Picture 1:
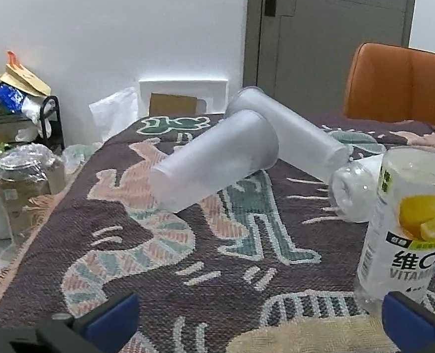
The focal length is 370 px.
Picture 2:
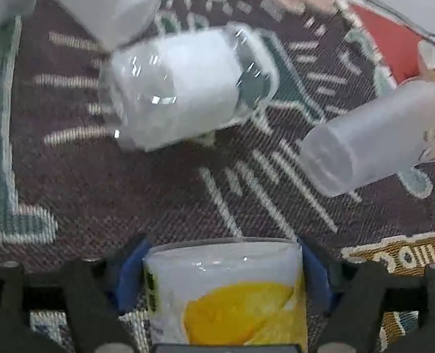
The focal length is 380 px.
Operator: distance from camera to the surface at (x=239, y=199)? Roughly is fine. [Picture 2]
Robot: approximately 0.25 meters
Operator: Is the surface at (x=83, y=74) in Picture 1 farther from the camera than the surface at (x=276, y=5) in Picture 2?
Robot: yes
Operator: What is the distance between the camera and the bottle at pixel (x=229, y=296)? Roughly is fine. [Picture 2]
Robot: approximately 0.11 meters
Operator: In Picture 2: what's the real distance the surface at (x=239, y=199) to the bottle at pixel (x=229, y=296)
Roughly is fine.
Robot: approximately 0.14 meters
